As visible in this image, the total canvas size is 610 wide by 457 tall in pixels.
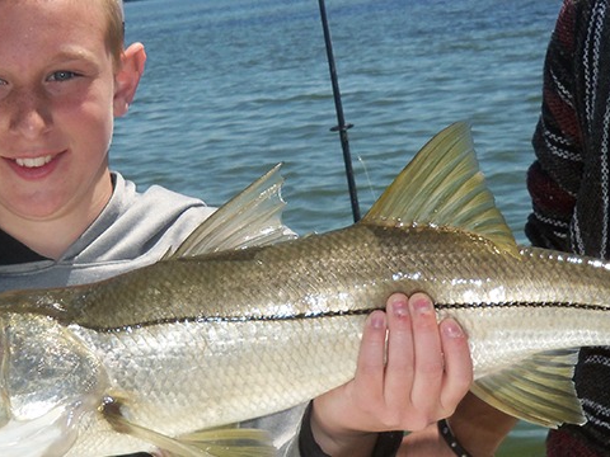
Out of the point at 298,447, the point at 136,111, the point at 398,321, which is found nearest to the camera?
the point at 398,321

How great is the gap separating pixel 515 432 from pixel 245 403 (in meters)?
4.17

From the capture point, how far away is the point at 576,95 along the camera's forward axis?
2.15 meters

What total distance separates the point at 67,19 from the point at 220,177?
8.86 meters

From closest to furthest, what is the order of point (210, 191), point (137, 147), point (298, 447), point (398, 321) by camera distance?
point (398, 321) < point (298, 447) < point (210, 191) < point (137, 147)

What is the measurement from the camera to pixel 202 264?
1.99m

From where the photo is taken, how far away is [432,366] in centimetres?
195

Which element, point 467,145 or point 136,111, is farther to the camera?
point 136,111

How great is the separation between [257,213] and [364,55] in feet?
59.9

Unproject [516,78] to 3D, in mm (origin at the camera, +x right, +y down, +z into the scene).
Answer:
(2749, -1961, 14707)

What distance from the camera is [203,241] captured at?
206cm

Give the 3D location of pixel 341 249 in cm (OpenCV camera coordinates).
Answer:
(6, 4, 199)

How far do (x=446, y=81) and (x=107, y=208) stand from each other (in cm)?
1307

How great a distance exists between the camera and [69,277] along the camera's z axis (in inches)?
99.9

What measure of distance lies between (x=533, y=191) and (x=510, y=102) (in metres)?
11.0

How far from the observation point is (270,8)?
47.3 meters

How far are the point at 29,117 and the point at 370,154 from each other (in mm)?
9008

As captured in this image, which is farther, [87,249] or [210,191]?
[210,191]

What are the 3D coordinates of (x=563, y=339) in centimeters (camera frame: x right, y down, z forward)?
(45, 19, 195)

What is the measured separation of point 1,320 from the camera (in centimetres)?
192

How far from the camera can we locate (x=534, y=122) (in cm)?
1157

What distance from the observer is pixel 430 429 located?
2355mm

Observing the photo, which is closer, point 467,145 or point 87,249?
point 467,145
